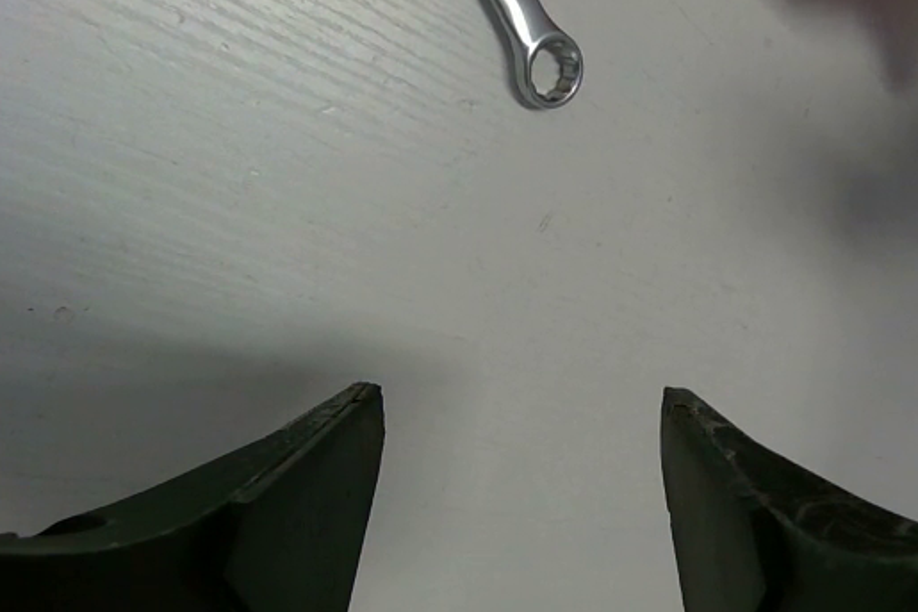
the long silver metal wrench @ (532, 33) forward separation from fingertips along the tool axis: 12.2cm.
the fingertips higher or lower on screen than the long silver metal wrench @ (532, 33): Lower.
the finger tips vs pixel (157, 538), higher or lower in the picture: Higher.
